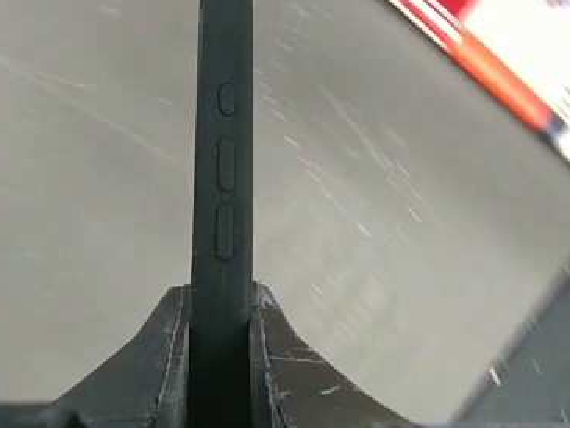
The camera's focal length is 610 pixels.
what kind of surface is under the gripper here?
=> It's a flat grey surface with lots of light scratches and scuffs.
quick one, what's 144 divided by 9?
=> 144 divided by 9 is 16.
Is it pixel (x=160, y=389) or pixel (x=347, y=347) that's closer to the camera?
=> Pixel (x=160, y=389).
Estimate the real-world distance between pixel (x=136, y=366) and pixel (x=456, y=78). (in cm) Round it.
=> 45cm.
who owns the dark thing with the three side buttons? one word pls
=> Unknown
Give the depth of the phone at (x=222, y=161) relative to the camera. (in cm) Round it.
=> 12cm.
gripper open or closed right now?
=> Closed on a dark object
How far is pixel (x=436, y=50) from where the picture was taken (cm)? Round it.
=> 49cm.
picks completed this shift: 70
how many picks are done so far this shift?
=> 70 picks have been completed so far this shift.
